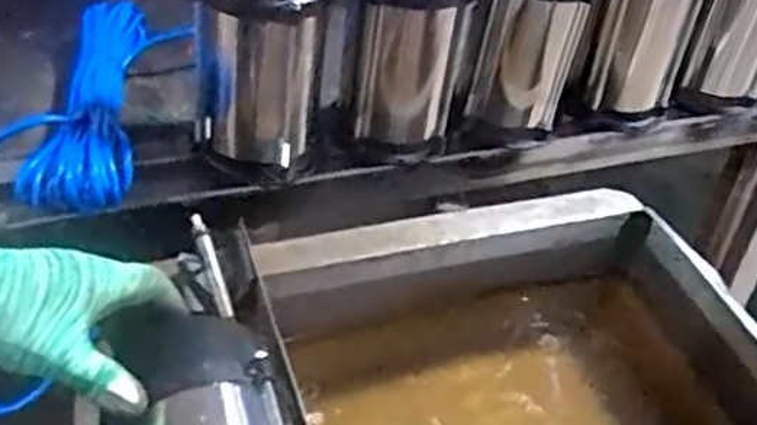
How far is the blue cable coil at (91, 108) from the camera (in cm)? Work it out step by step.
Endpoints: (135, 4), (49, 210)
True size: about 23.9 cm
Apparent size = sqrt((135 - 49)^2 + (210 - 4)^2) = 223 px
Focal length: about 850 px
Distance from the camera = focal length * true size / apparent size = 850 * 23.9 / 223 = 91.1 cm
